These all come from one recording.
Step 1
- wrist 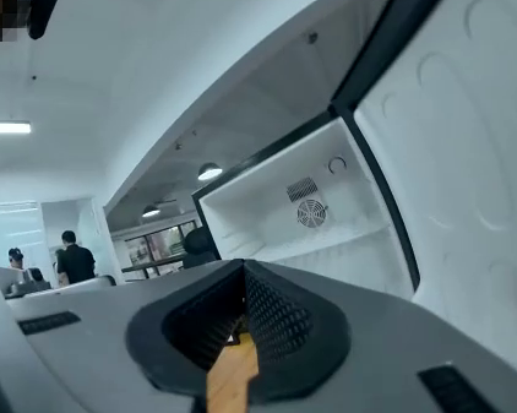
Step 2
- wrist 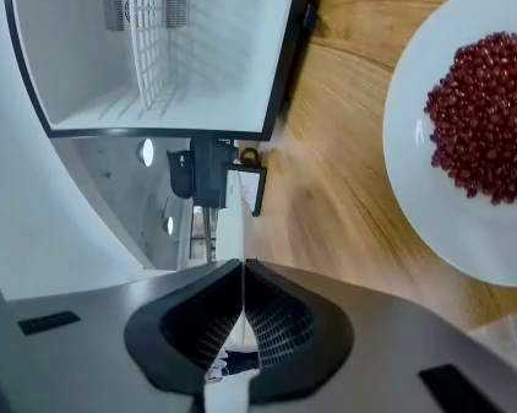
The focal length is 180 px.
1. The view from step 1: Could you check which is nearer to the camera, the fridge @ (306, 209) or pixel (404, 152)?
Closer: pixel (404, 152)
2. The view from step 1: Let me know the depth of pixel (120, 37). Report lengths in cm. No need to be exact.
I'd estimate 140 cm.
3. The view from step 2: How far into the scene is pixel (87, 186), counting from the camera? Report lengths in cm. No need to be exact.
Somewhere near 140 cm.
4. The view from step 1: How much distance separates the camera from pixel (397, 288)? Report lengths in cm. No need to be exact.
Close to 39 cm.
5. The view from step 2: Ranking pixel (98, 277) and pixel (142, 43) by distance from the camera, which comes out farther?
My answer is pixel (98, 277).
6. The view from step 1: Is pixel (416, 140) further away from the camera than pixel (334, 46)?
No
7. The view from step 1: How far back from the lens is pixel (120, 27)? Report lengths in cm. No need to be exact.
Its depth is about 128 cm.
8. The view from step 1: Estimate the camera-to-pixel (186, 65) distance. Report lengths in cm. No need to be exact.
It's about 132 cm away.
